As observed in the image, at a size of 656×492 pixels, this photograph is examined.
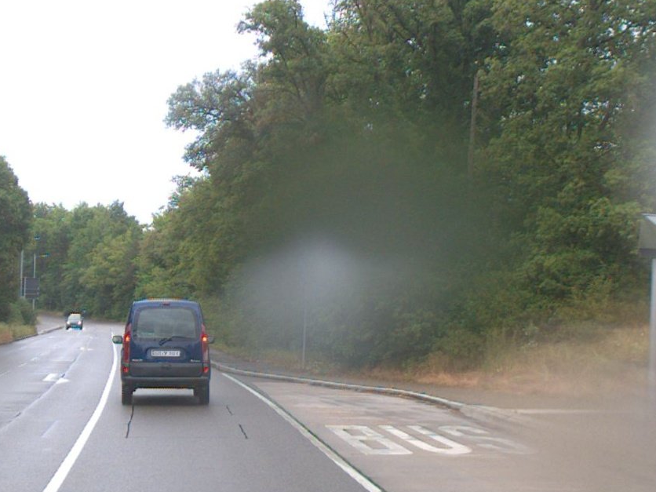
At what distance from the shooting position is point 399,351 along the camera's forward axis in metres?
33.8

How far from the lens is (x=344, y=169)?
37.7m

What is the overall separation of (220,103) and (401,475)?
3116 cm

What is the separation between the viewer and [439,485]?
1179 centimetres

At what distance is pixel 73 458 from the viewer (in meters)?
13.5

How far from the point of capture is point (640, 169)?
1155 inches

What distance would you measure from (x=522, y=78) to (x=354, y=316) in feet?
23.7

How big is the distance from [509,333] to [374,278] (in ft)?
13.2

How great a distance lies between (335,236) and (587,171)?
30.2ft

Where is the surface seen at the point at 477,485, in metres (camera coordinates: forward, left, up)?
(11.92, -1.40, -2.14)

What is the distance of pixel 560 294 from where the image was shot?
30.8 meters

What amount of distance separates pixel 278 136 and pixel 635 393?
17966 mm

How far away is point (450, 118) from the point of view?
37980 mm

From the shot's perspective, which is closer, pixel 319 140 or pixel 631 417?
pixel 631 417

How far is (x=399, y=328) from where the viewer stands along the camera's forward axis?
3122 cm

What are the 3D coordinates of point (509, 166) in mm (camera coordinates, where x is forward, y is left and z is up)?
(37034, -5189, 2139)

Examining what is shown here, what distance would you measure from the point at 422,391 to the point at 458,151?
14.0 meters

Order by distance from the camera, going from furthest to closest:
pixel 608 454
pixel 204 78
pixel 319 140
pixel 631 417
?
pixel 204 78 > pixel 319 140 > pixel 631 417 > pixel 608 454

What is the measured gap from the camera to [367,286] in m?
32.9

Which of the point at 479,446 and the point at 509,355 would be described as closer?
the point at 479,446

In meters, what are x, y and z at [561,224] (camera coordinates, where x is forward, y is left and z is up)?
(30.64, -5.51, 0.46)

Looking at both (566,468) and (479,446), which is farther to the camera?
(479,446)

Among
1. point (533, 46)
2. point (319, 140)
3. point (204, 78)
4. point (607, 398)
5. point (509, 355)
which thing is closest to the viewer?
point (607, 398)
